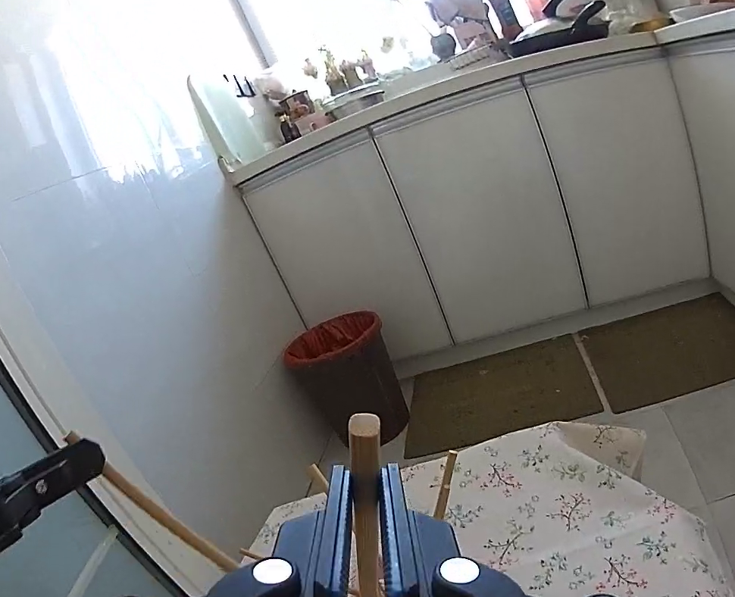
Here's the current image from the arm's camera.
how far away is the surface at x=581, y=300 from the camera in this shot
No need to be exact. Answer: 122 cm
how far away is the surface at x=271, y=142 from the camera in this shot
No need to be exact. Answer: 153 cm
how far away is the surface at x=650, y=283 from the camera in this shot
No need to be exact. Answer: 116 cm
